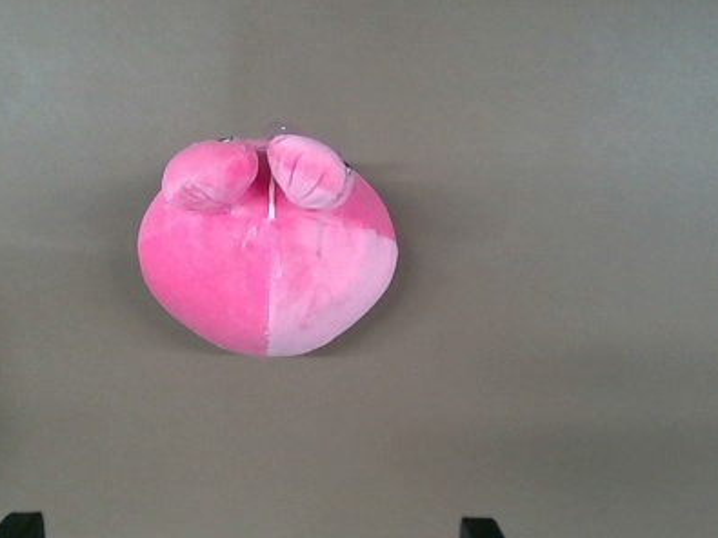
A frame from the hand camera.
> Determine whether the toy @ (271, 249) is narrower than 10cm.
No.
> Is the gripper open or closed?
The gripper is open, with its two tips well apart.
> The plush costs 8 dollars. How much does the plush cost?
It costs 8 dollars.
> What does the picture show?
A rounded pink plush object with two stubby lobes lies on a plain grey-brown surface, with two dark gripper tips at the bottom edge.
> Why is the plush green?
It isn't green; it's pink.
